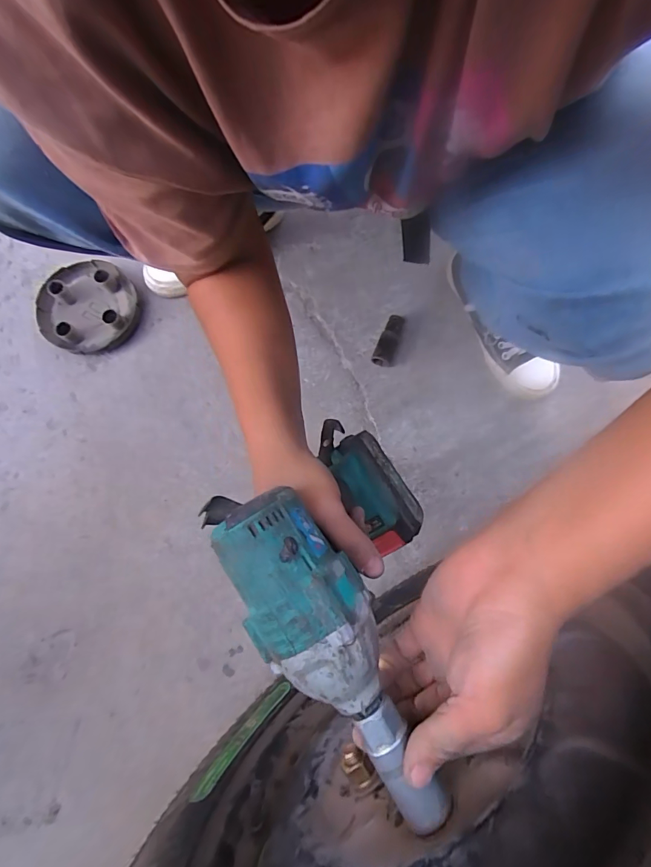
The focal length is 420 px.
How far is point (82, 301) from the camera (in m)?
0.624
